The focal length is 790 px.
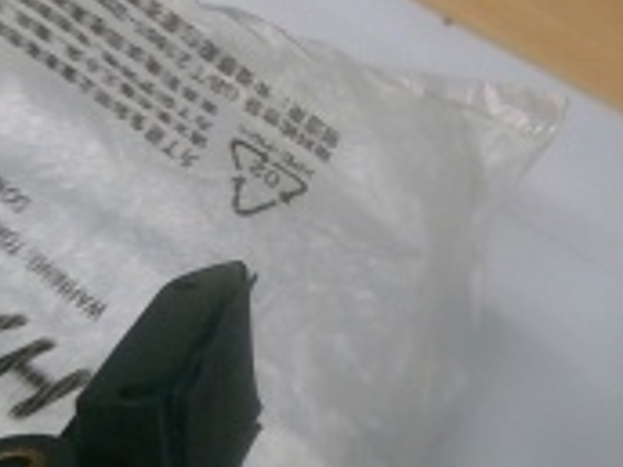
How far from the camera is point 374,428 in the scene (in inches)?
6.05

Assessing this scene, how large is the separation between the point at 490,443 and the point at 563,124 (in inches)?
3.64

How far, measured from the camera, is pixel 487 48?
0.224 m

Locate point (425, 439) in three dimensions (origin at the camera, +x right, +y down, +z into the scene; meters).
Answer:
(0.023, 0.042, 0.156)

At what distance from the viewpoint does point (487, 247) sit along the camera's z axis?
0.596 feet

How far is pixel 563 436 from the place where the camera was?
15.9 centimetres

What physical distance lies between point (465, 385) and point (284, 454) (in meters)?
0.043

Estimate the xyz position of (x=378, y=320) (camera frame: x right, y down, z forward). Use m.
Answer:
(0.014, 0.018, 0.165)

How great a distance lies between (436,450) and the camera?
15.5 cm

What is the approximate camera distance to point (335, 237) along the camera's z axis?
0.572ft

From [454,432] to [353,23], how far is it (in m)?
0.119

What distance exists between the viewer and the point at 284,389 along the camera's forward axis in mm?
153

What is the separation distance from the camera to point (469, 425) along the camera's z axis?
159 millimetres

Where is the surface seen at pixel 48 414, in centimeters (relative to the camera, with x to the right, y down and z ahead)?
(-4.7, 3.3, 14.4)

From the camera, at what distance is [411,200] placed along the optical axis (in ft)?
0.585
